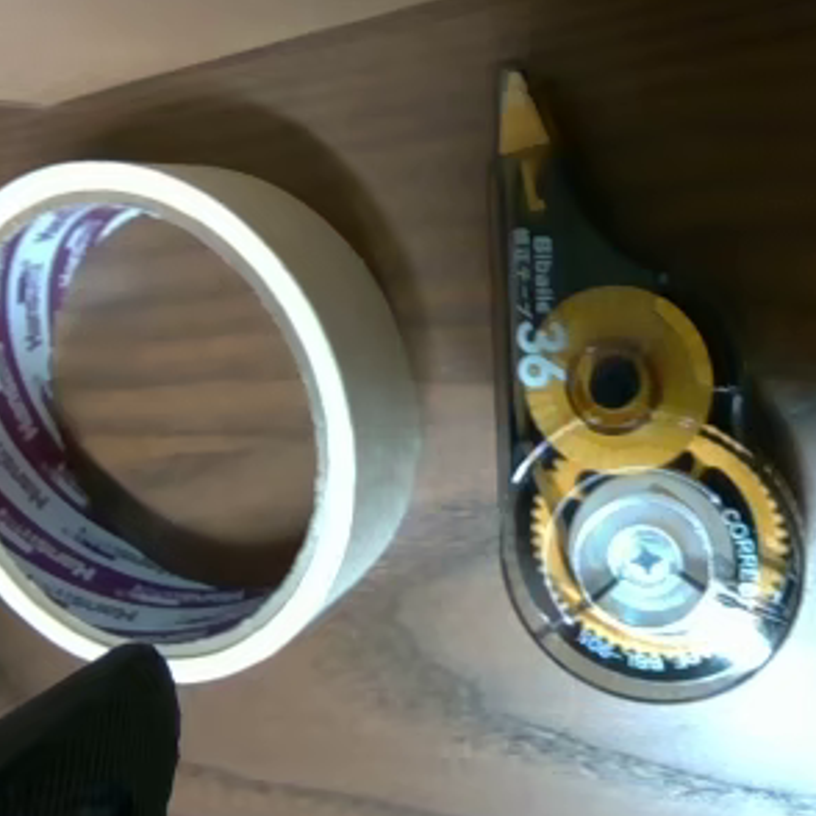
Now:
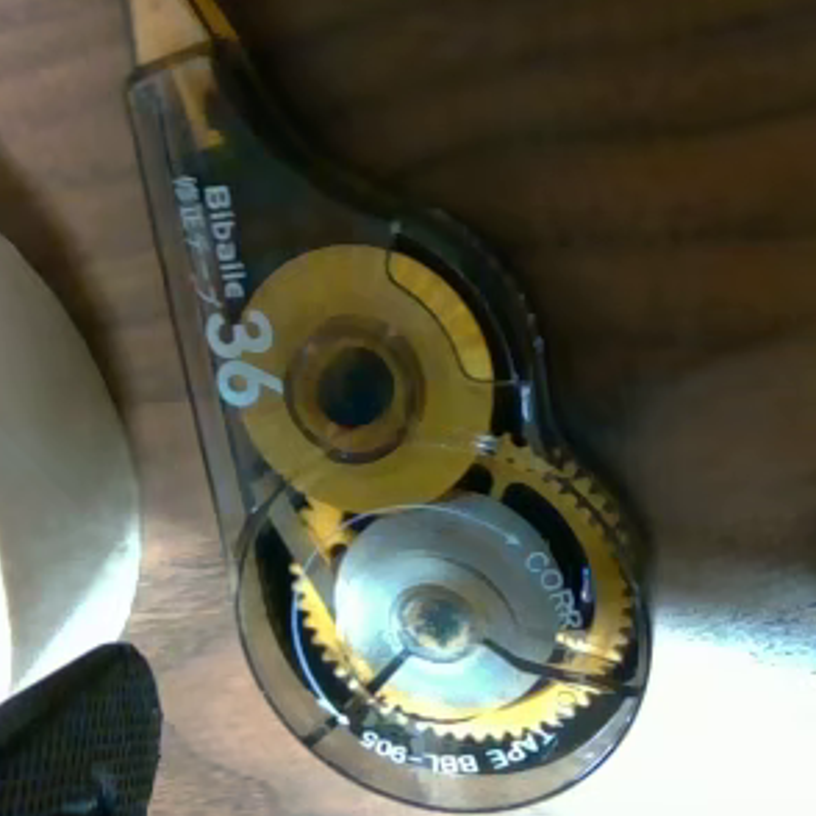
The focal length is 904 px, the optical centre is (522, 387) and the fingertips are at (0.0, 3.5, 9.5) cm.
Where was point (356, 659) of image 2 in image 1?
[578, 581]
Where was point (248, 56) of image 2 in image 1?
[570, 154]
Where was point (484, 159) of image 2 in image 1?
[720, 237]
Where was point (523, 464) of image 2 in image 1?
[724, 450]
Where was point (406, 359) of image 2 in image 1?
[654, 367]
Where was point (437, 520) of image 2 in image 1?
[656, 483]
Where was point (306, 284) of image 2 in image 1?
[591, 309]
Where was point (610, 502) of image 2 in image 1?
[781, 485]
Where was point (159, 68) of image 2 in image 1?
[512, 156]
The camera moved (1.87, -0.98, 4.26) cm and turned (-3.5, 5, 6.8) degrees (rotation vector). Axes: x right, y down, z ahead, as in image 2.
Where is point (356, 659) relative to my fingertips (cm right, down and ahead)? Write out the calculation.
Match in image 1: (578, 581)
Lens distortion: small
Without the rotation = (578, 581) rotated by (3.5, -5, -6.8) degrees = (518, 520)
Shift in x = 518 - 356 = 162 px
Pixels from centre = 518 - 522 = -4 px
Depth = (focal length * move right - pixels from centre * move ahead) / shift = (904 * 1.87 - (-4) * 4.26) / 162 = (1690.48 - (-17.04)) / 162 = 1707.52 / 162 = 10.5 cm
Right of the camera = (x - centre x) * depth / focal length = (356 - 522) * 10.5 / 904 = -1.9 cm
Down from the camera = (y - centre y) * depth / focal length = (659 - 387) * 10.5 / 904 = 3.2 cm
From the fingertips = (right, down, depth) - fingertips = (-1.9, 3.2, 10.5) - (0.0, 3.5, 9.5) = (-1.9, -0.3, 1.0) cm
If I closed now, would that point be between the fingertips? maybe
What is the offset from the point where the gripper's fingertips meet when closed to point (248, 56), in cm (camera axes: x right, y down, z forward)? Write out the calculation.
Match in image 1: (570, 154)
Lens distortion: small
Without the rotation = (570, 154) rotated by (3.5, -5, -6.8) degrees = (460, 95)
Shift in x = 460 - 248 = 212 px
Pixels from centre = 460 - 522 = -62 px
Depth = (focal length * move right - pixels from centre * move ahead) / shift = (904 * 1.87 - (-62) * 4.26) / 212 = (1690.48 - (-264.12)) / 212 = 1954.6 / 212 = 9.2 cm
Right of the camera = (x - centre x) * depth / focal length = (248 - 522) * 9.2 / 904 = -2.8 cm
Down from the camera = (y - centre y) * depth / focal length = (56 - 387) * 9.2 / 904 = -3.4 cm
From the fingertips = (right, down, depth) - fingertips = (-2.8, -3.4, 9.2) - (0.0, 3.5, 9.5) = (-2.8, -6.9, -0.3) cm
If I closed now, would that point be between the fingertips? no
